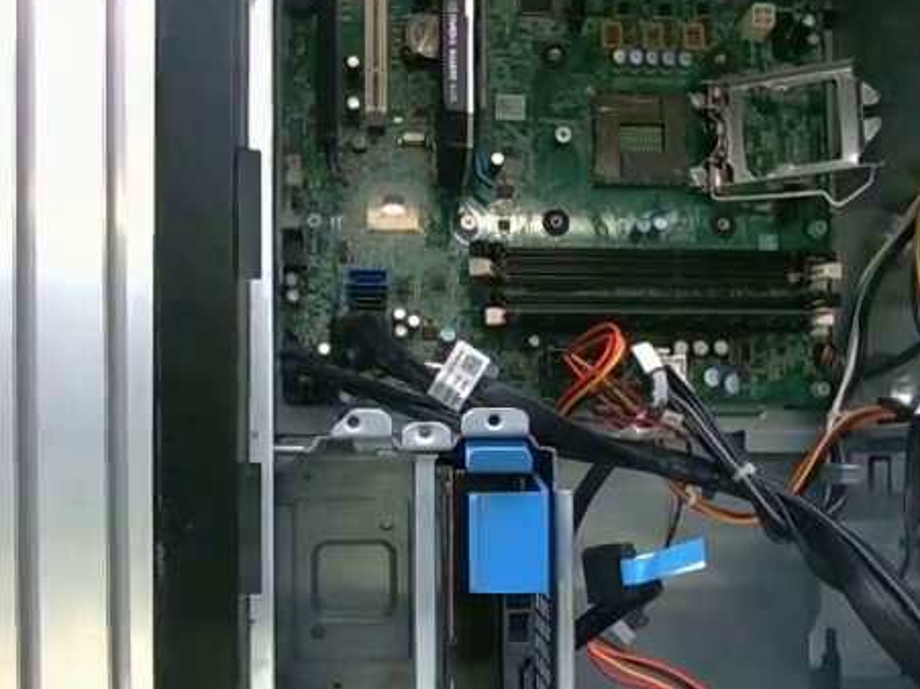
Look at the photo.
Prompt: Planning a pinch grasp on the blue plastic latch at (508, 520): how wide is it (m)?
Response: approximately 0.021 m

